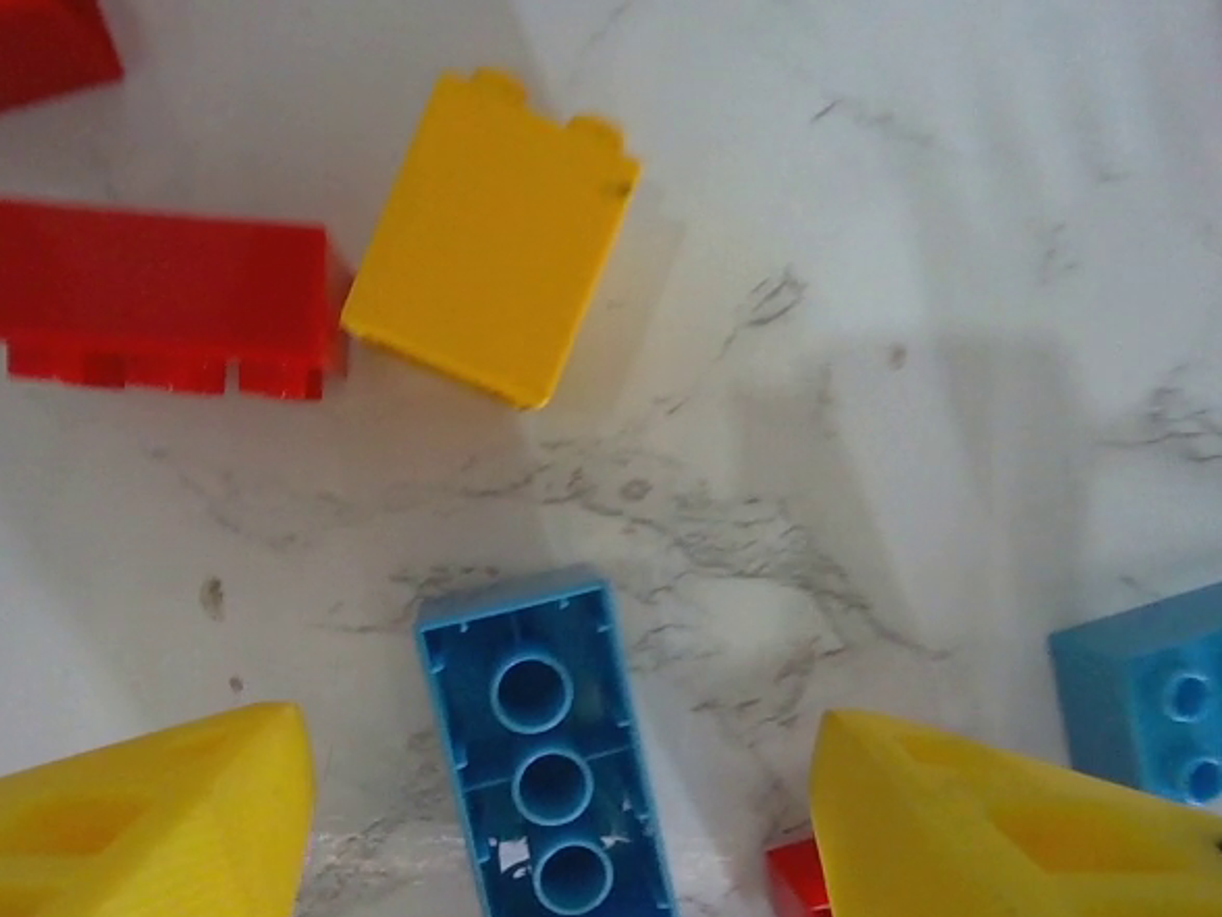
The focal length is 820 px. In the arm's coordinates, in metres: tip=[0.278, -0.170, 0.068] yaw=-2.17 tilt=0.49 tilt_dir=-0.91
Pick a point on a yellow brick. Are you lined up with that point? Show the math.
Yellow brick: pixel (491, 236)
Where the gripper would land: (528, 670)
Gap right in the image ≈ -0.007 m
Gap up in the image ≈ 0.065 m
Image right, in the arm's axes = (cos(yaw), sin(yaw)) = (cos(-2.17), sin(-2.17)) = (-0.564, -0.826)
Image up, in the arm's axes = (-sin(yaw), cos(yaw)) = (0.826, -0.564)
Move = gap right · image right + gap up · image up = -0.007 · (-0.564, -0.826) + 0.065 · (0.826, -0.564) = (0.058, -0.031) m
Target = tip + move = (0.278, -0.170) + (0.058, -0.031) = (0.336, -0.201) m
Length of the move = √(0.058² + (-0.031)²) = 0.066 m
Lined up (within 0.02 m)? 0.066 ≥ 0.02, so no
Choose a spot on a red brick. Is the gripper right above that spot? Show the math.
Red brick: pixel (146, 296)
Where the gripper would land: (528, 670)
Gap right in the image ≈ -0.054 m
Gap up in the image ≈ 0.055 m
Image right, in the arm's axes = (cos(yaw), sin(yaw)) = (cos(-2.17), sin(-2.17)) = (-0.564, -0.826)
Image up, in the arm's axes = (-sin(yaw), cos(yaw)) = (0.826, -0.564)
Move = gap right · image right + gap up · image up = -0.054 · (-0.564, -0.826) + 0.055 · (0.826, -0.564) = (0.076, 0.014) m
Target = tip + move = (0.278, -0.170) + (0.076, 0.014) = (0.354, -0.156) m
Length of the move = √(0.076² + 0.014²) = 0.077 m
Lined up (within 0.02 m)? 0.077 ≥ 0.02, so no
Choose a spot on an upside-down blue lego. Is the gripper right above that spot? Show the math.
Upside-down blue lego: pixel (549, 780)
Where the gripper would land: (528, 670)
Gap right in the image ≈ 0.004 m
Gap up in the image ≈ -0.020 m
Image right, in the arm's axes = (cos(yaw), sin(yaw)) = (cos(-2.17), sin(-2.17)) = (-0.564, -0.826)
Image up, in the arm's axes = (-sin(yaw), cos(yaw)) = (0.826, -0.564)
Move = gap right · image right + gap up · image up = 0.004 · (-0.564, -0.826) + (-0.020) · (0.826, -0.564) = (-0.019, 0.008) m
Target = tip + move = (0.278, -0.170) + (-0.019, 0.008) = (0.259, -0.162) m
Length of the move = √((-0.019)² + 0.008²) = 0.021 m
Lined up (within 0.02 m)? 0.021 ≥ 0.02, so no
